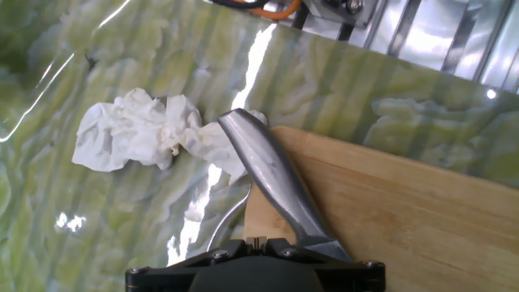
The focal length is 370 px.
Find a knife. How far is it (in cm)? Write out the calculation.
Pixel: (262, 154)
Edges: (269, 199), (301, 179)
Size in the image = sqrt((301 - 269)**2 + (199 - 179)**2) = 38 px
True size ~ 2.8 cm
Distance from the camera = focal length * true size / size in the image = 370 * 2.8 / 38 = 27.3 cm
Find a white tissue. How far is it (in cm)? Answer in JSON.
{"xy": [134, 129], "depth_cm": 33.8}
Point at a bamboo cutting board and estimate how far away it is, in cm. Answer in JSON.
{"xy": [418, 217], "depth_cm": 24.5}
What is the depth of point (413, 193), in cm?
24.8
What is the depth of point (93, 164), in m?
0.363
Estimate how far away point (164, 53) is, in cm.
35.0
